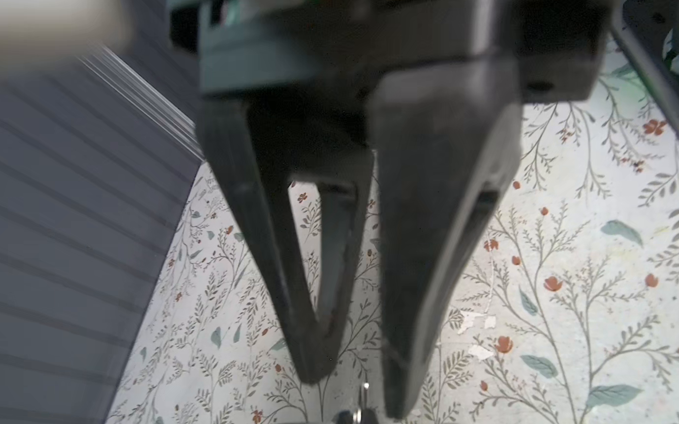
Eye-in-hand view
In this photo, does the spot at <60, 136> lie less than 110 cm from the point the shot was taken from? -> yes
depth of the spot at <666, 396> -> 17.6 cm
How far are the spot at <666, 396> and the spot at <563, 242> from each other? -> 11.0 cm
